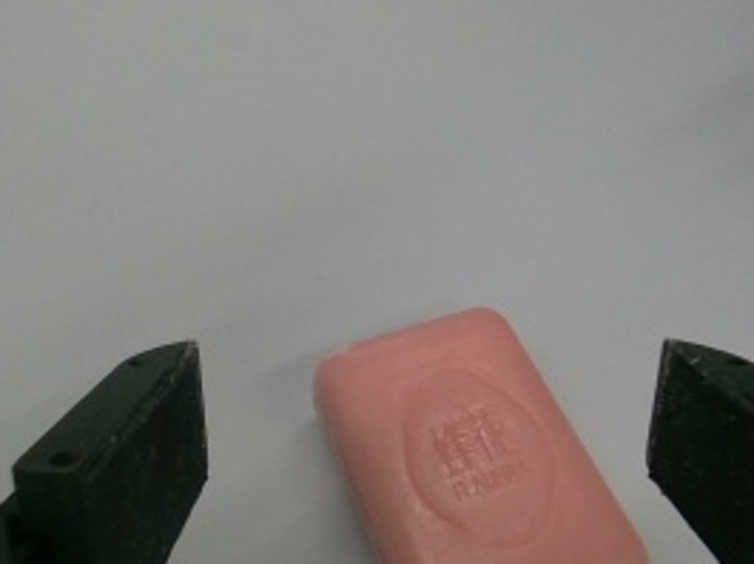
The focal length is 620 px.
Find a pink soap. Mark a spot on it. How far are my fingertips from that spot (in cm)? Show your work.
Where the fingertips would meet: at (417, 383), depth ~ 11.4 cm
Pink soap: at (507, 548), depth ~ 12.6 cm
Forward = object depth - fingertip depth = 12.6 - 11.4 = 1.2 cm
Right of the fingertips ~ 2.0 cm
Down from the fingertips ~ 3.5 cm
Straight-line distance = sqrt(forward**2 + right**2 + down**2) = sqrt(1.2**2 + 2.0**2 + 3.5**2) = 4.2 cm
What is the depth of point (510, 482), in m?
0.13
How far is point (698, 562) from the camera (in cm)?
15.6
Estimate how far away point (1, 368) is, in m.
0.17
